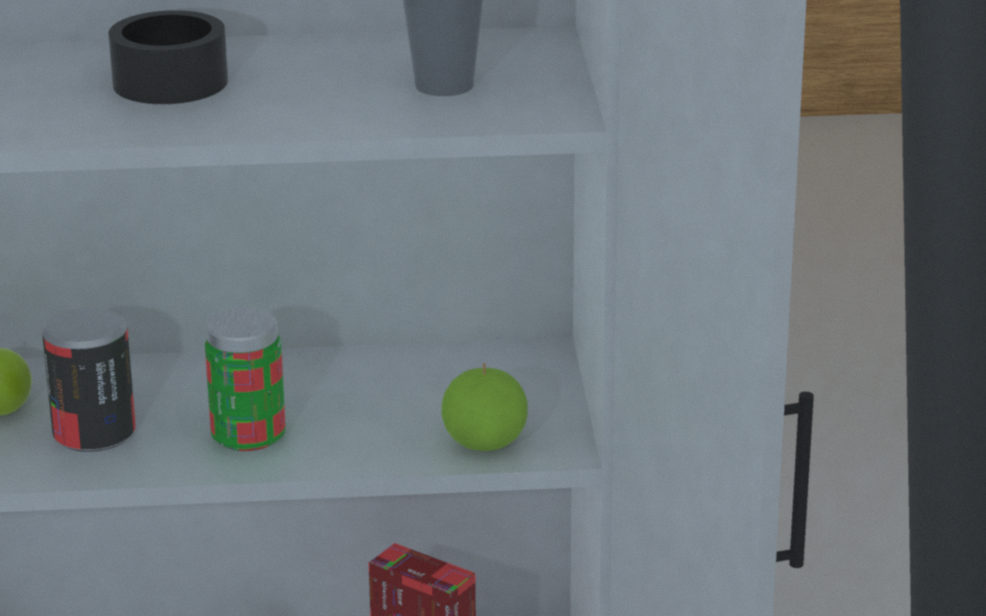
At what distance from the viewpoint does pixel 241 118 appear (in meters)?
1.994

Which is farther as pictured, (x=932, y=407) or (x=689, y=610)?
(x=689, y=610)

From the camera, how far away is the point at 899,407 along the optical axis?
288.6 centimetres

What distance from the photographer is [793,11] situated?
62.56 inches

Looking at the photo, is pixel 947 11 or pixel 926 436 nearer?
pixel 947 11

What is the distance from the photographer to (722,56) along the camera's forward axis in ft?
5.617

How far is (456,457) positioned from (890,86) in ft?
5.753

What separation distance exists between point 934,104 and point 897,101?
3.292m

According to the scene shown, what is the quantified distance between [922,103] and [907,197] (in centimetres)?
2.4

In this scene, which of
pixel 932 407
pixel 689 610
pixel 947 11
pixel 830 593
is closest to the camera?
pixel 947 11

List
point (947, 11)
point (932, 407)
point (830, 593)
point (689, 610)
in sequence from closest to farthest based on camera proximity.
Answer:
point (947, 11) < point (932, 407) < point (689, 610) < point (830, 593)

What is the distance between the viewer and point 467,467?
2.110m

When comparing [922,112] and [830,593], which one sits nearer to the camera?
[922,112]

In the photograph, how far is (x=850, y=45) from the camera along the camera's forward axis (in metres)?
3.656

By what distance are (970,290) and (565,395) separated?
1.754 metres

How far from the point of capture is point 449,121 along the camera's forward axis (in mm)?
1987

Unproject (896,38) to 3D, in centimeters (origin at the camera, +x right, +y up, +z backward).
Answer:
(60.9, 40.8, -365.5)

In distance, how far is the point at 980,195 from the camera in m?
0.465

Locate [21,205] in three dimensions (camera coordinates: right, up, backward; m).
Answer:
(-0.434, 0.095, -2.228)

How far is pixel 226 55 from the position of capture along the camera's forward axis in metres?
2.126

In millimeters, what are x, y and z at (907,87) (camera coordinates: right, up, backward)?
(81, 43, -474)

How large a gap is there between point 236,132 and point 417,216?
0.329 meters

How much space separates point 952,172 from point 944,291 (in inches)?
1.03
